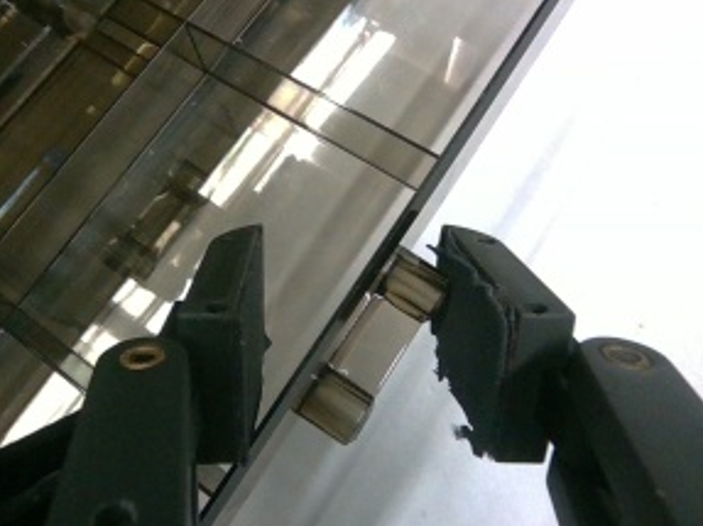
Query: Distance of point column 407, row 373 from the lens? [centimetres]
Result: Depth: 14.4 cm.
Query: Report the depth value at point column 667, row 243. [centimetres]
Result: Looks like 15.4 cm.
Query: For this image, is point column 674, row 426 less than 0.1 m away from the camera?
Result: Yes
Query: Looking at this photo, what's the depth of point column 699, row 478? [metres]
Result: 0.055 m, roughly.
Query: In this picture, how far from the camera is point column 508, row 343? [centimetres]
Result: It's roughly 7.4 cm from the lens.
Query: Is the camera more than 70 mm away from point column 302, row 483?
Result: Yes
